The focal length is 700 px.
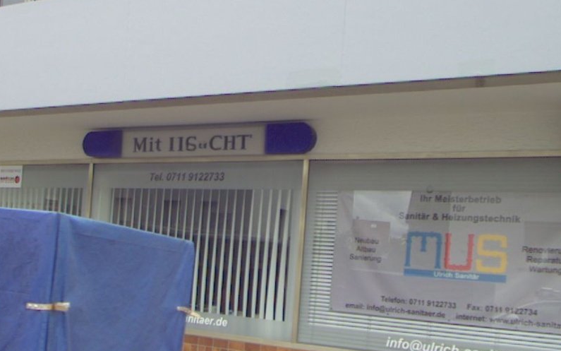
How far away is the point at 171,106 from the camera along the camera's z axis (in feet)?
22.6

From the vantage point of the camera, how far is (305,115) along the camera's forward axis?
7.29 m

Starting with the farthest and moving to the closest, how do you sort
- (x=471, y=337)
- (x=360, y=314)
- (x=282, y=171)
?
(x=282, y=171)
(x=360, y=314)
(x=471, y=337)

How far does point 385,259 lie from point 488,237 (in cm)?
99

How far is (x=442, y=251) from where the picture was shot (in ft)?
22.6

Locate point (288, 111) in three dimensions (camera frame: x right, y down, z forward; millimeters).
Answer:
(60, -612, 7166)

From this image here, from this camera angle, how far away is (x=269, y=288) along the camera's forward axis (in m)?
8.96

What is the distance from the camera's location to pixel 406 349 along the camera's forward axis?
6.87 m

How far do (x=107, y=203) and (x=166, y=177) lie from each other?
110 cm

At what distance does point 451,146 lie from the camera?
699cm

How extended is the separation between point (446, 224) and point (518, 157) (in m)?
0.86

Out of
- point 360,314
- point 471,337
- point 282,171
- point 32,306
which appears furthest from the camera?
point 282,171

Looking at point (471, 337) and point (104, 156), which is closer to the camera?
point (471, 337)

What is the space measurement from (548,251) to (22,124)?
242 inches

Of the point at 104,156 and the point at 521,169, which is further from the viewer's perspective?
the point at 104,156

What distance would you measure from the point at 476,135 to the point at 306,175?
1.72m

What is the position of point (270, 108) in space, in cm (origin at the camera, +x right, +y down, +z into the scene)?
(-11, -63, 709)

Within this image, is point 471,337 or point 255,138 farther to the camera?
point 255,138

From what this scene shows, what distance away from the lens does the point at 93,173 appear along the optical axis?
28.9 ft

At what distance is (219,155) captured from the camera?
790cm

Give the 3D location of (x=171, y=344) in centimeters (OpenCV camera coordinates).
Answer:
(-54, 80, 334)

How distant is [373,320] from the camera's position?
23.2 ft

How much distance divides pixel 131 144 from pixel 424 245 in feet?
12.1
